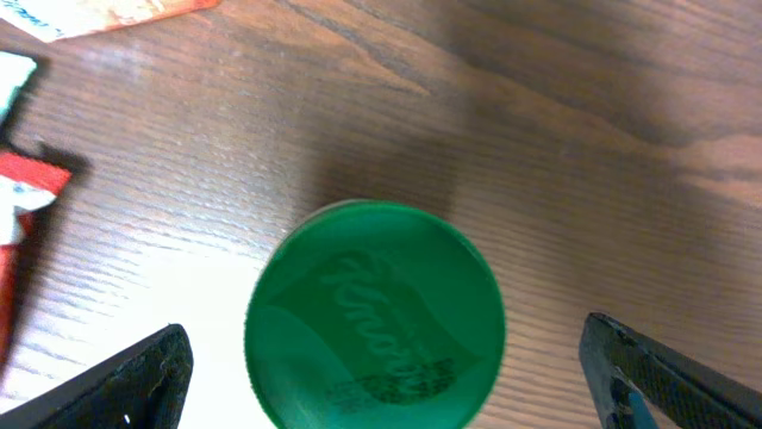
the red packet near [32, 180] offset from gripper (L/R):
left 13.1 centimeters
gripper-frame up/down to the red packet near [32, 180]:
up 2.2 centimeters
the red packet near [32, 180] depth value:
14.5 centimeters
